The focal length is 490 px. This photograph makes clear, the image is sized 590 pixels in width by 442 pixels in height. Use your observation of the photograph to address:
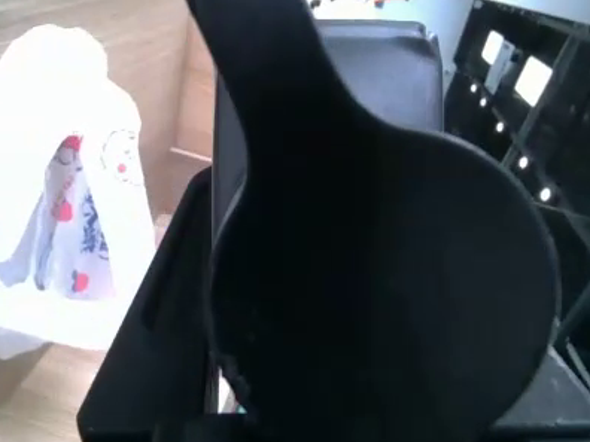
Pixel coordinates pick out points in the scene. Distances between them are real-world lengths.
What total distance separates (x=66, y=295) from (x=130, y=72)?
0.952 ft

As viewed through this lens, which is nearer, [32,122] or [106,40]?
[32,122]

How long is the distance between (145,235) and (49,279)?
11.7cm

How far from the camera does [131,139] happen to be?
53.1cm

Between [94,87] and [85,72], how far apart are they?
1.4 cm

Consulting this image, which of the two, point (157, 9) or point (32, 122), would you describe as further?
point (157, 9)

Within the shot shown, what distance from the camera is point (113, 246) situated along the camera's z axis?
1.766 ft

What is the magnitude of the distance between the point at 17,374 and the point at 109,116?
0.335 meters

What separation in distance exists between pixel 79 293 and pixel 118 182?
141mm

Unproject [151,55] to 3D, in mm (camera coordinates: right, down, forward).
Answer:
(-199, -229, 658)

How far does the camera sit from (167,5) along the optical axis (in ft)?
2.145

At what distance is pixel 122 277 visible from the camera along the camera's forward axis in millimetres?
552

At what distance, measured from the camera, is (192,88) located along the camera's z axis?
0.851 m

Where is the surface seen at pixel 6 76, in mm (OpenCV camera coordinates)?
(-227, -114, 365)

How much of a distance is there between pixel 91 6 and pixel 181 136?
424 mm

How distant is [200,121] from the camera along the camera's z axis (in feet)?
2.869

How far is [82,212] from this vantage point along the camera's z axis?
0.527 m

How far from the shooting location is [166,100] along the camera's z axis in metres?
0.780

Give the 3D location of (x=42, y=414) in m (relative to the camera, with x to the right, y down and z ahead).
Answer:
(-0.289, 0.223, 0.544)

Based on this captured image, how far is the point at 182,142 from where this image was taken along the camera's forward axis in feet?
2.930
